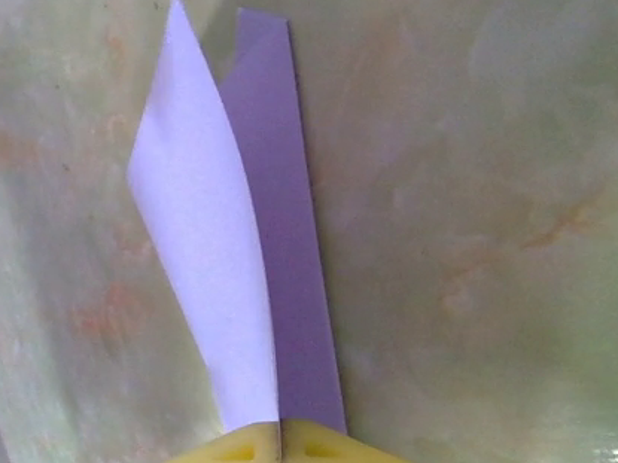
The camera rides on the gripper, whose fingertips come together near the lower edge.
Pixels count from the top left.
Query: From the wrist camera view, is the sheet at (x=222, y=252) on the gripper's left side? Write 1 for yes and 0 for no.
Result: 1
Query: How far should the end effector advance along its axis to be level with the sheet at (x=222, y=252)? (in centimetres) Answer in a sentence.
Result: The remaining forward travel before the fingers are even with the sheet at (x=222, y=252) is 6 centimetres.
